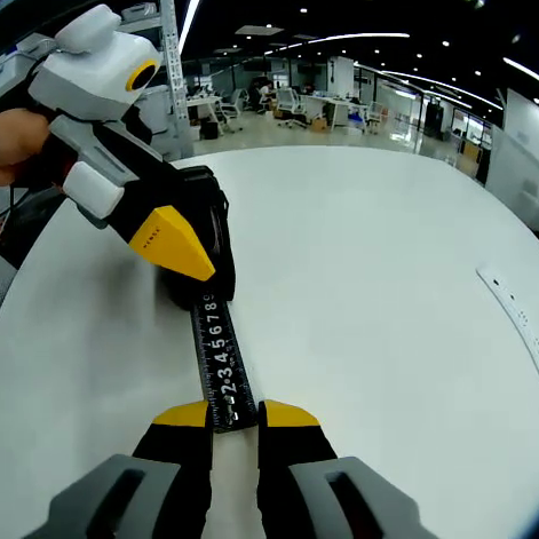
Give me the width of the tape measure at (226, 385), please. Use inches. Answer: 1.0in
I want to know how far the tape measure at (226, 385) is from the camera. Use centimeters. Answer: 11.4cm
